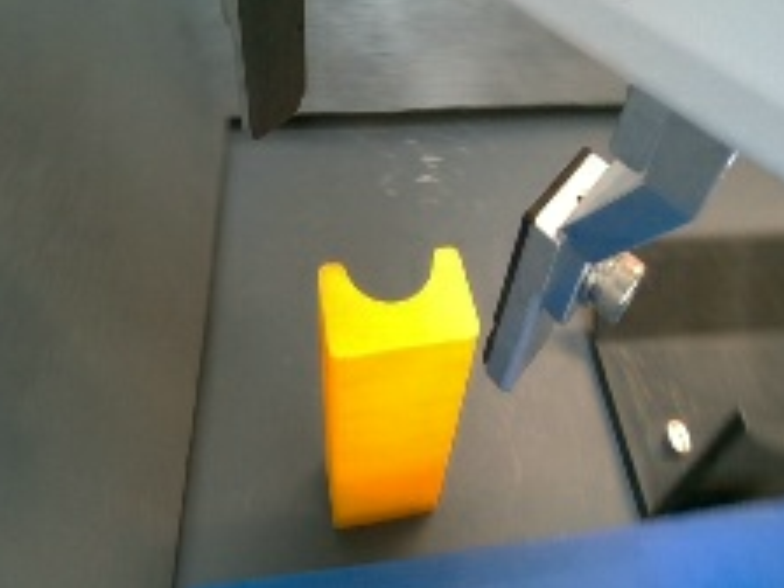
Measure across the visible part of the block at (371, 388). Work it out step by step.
True size ≈ 4.8 cm
Endpoints: (323, 391), (462, 385)
Apparent size = √((462 - 323)² + (391 - 385)²) = 139 px
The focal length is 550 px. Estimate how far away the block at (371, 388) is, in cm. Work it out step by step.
Distance = focal length · true size / apparent size = 550 · 4.8 / 139 = 19.0 cm
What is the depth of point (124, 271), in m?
0.26
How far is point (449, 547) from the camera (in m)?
0.24
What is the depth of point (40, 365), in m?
0.21
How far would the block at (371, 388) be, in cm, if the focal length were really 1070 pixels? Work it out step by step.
Distance = focal length · true size / apparent size = 1070 · 4.8 / 139 = 36.9 cm
